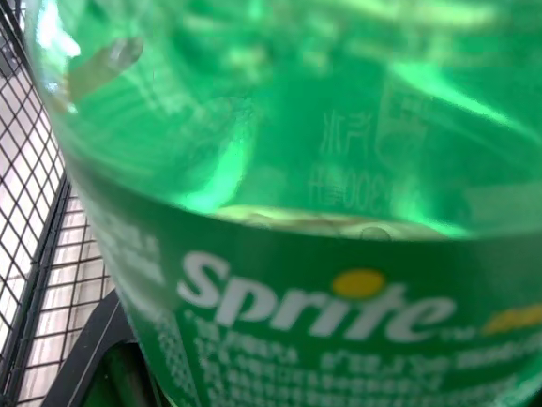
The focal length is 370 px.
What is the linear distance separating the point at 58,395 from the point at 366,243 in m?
0.06

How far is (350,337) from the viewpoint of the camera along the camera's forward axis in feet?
0.16

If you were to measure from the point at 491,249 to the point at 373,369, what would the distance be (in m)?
0.02

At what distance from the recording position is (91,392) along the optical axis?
0.198 ft

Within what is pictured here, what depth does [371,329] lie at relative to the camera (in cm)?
4.9

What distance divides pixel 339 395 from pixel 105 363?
1.58 inches

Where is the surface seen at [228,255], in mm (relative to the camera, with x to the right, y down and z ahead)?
(-6, 7, 49)

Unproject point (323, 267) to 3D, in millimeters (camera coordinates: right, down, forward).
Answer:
(7, 8, 48)

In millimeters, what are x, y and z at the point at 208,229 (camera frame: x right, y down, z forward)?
(-8, 3, 49)

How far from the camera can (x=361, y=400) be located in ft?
0.17

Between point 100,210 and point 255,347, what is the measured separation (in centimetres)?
3.5

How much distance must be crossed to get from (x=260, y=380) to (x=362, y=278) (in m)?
0.02

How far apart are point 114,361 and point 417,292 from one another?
2.01 inches

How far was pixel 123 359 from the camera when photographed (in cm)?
6.3

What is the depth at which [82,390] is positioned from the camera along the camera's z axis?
0.06m

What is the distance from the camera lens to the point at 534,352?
0.170 feet

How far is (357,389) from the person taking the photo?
0.168 feet

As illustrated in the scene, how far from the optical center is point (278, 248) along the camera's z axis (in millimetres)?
48
